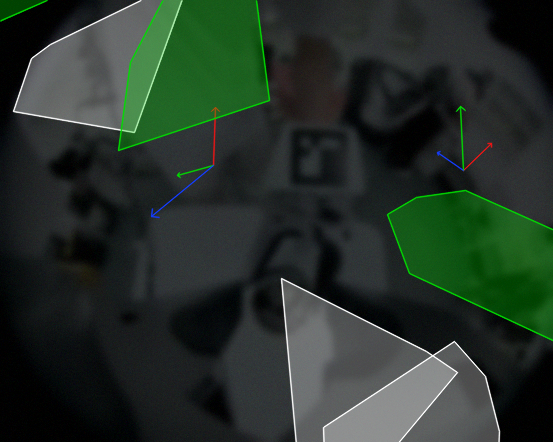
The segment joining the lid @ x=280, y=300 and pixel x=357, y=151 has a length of 13.6 cm.
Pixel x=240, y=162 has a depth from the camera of 44.2 cm.
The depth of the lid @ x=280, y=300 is 9.1 cm.
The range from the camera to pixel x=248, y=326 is 19.7 cm.
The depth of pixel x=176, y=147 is 21.8 cm.
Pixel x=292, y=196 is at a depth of 12.6 cm.
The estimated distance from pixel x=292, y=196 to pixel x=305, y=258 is 15.4 cm.
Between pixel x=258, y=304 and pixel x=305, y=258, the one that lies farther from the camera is pixel x=305, y=258.
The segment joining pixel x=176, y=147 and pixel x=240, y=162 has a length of 24.4 cm.
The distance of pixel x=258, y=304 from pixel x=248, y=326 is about 16.3 cm.
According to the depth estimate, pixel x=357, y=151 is 9.5 cm from the camera.
